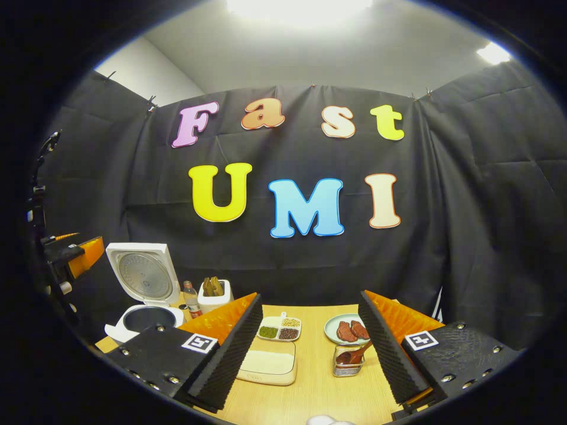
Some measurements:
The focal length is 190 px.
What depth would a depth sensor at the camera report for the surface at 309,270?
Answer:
About 846 mm.
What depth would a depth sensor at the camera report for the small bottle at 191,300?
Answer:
About 550 mm.
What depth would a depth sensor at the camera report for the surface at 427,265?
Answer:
About 710 mm.
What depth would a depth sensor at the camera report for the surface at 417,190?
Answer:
About 809 mm.
